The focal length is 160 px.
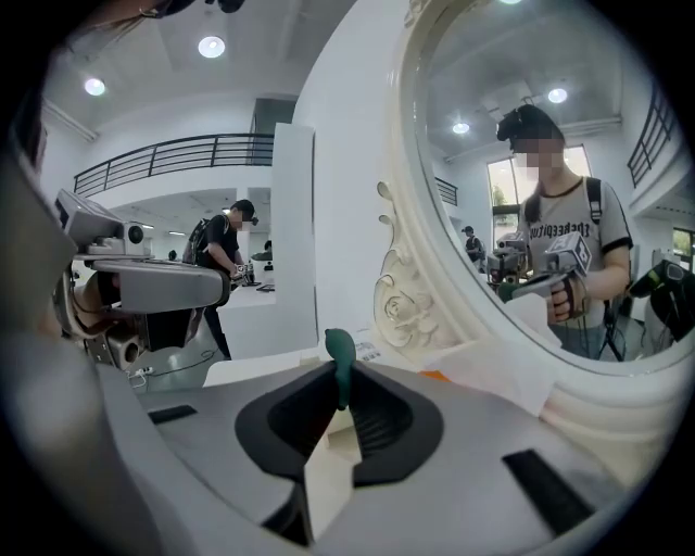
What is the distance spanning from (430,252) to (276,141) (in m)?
1.112

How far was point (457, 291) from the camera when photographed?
16.5cm

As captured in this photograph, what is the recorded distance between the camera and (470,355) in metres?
0.089

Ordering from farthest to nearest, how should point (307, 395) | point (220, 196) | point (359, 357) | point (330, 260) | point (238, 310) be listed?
point (220, 196), point (238, 310), point (330, 260), point (359, 357), point (307, 395)

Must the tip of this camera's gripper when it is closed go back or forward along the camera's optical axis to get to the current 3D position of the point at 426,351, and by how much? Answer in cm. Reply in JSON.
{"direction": "forward", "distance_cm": 11.2}

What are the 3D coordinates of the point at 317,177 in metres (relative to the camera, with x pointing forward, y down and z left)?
(0.807, -0.539, 0.164)

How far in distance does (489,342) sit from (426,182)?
0.222 meters

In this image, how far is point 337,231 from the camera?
58.9cm

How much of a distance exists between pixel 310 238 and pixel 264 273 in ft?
5.427

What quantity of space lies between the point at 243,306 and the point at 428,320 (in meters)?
0.969

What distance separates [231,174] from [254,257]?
6.686 ft

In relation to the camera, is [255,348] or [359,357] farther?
[255,348]

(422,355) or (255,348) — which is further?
(255,348)

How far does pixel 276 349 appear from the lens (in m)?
0.929

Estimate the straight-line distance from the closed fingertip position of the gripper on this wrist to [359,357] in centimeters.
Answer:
18.4

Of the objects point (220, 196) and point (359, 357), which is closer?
point (359, 357)

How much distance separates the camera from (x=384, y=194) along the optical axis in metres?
0.268

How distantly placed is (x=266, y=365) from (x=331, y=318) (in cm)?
38.2

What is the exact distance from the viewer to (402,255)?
0.248 m

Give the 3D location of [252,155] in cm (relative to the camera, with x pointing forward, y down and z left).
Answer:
(275.1, -259.1, 204.6)

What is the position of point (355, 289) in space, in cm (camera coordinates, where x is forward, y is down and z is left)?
(47.9, 3.9, -2.3)

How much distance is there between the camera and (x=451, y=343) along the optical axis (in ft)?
0.576

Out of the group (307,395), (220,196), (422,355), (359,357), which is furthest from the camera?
(220,196)

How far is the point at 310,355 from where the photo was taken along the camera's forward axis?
1.055 feet

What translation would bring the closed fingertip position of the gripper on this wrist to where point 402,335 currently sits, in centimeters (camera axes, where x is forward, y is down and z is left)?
(14.9, 4.5, -9.8)

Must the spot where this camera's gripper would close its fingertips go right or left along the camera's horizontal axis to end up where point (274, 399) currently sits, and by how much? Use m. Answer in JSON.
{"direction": "left", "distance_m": 0.023}

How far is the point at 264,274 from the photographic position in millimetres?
2234
